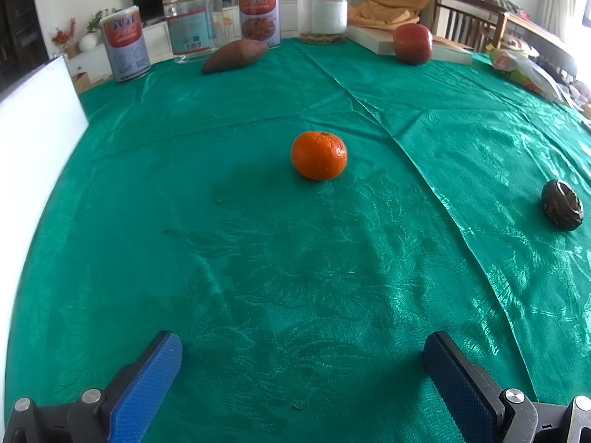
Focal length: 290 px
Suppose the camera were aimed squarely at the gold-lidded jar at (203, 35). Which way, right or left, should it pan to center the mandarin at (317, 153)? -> Right
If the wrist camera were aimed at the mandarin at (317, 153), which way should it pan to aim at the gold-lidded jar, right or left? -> Left
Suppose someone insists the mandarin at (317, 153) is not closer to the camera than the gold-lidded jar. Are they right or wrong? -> Wrong
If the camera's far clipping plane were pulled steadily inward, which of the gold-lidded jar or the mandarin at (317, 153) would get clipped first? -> The gold-lidded jar
